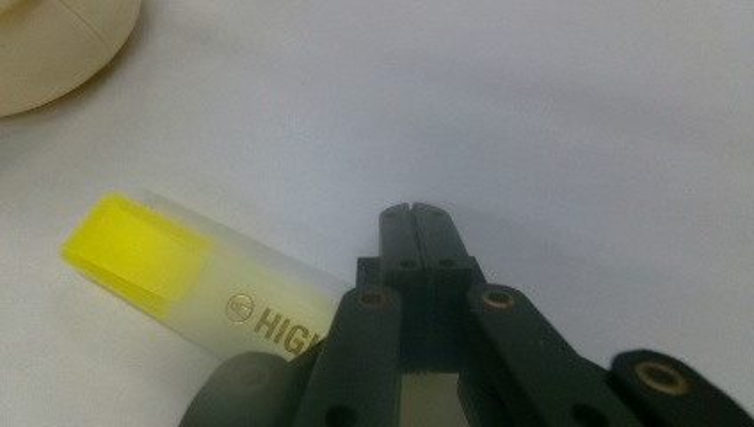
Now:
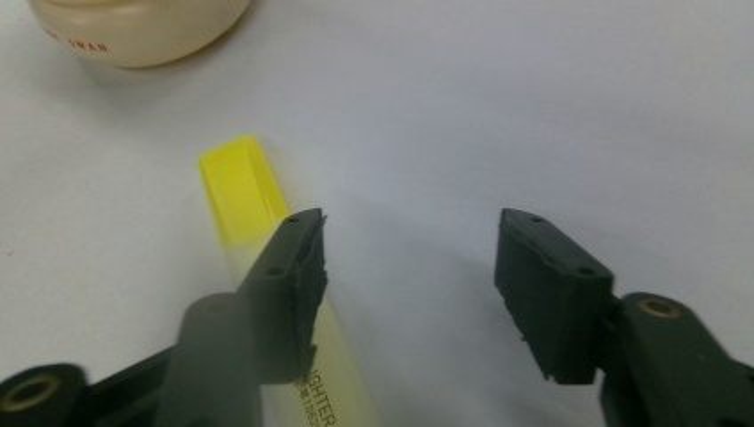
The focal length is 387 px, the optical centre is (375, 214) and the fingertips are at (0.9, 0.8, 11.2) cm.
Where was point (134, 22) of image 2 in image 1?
out of view
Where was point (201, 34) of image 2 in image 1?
[68, 76]
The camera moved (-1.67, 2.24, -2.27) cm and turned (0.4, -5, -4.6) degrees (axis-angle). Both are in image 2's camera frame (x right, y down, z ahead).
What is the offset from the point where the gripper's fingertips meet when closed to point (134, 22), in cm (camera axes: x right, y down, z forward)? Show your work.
Same point in image 1: out of view, so can't triangulate
Depth by eye ≈ 15.2 cm
Right of the camera = (x − centre x) × depth / focal length = (134 − 375) × 15.2 / 387 = -9.5 cm
Down from the camera = (y − centre y) × depth / focal length = (22 − 214) × 15.2 / 387 = -7.5 cm
From the fingertips = (right, down, depth) − fingertips = (-9.5, -7.5, 15.2) − (0.9, 0.8, 11.2) = (-10.4, -8.3, 4.0) cm
Between the fingers? no
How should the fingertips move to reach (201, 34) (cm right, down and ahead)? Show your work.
Same point in image 1: (68, 76)
Lens distortion: small
Without the rotation = (68, 76) rotated by (-0.4, 5, 4.6) degrees = (131, 66)
Parallax in x = 131 − 201 = -70 px
Pixels from centre = 131 − 375 = -244 px
Depth = (focal length × move right − pixels from centre × move ahead) / parallax = (387 × (-1.67) − (-244) × (-2.27)) / (-70) = (-646.29 − 553.88) / (-70) = -1200.17 / (-70) = 17.1 cm
Right of the camera = (x − centre x) × depth / focal length = (201 − 375) × 17.1 / 387 = -7.7 cm
Down from the camera = (y − centre y) × depth / focal length = (34 − 214) × 17.1 / 387 = -8.0 cm
From the fingertips = (right, down, depth) − fingertips = (-7.7, -8.0, 17.1) − (0.9, 0.8, 11.2) = (-8.6, -8.8, 5.9) cm
Between the fingers? no
